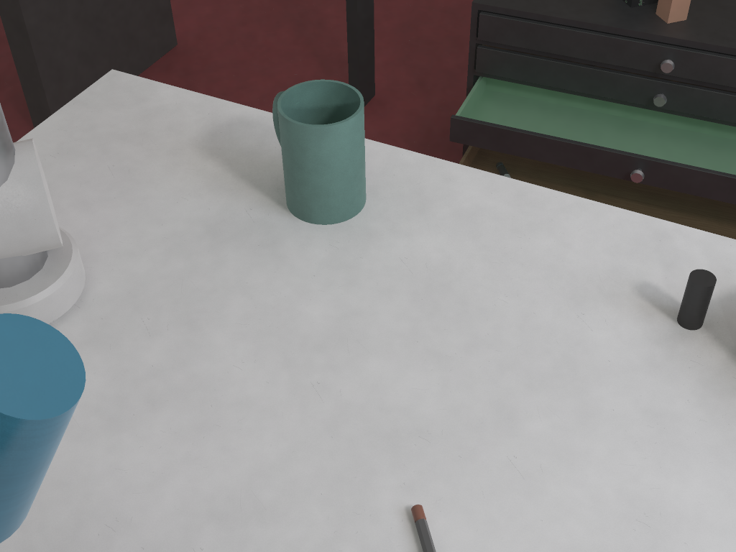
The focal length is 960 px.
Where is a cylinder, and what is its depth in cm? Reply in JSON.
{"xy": [696, 299], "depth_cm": 74.9}
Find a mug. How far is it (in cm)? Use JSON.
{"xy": [322, 150], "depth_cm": 82.1}
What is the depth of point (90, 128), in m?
0.999
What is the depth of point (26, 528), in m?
0.646
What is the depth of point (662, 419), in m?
0.705
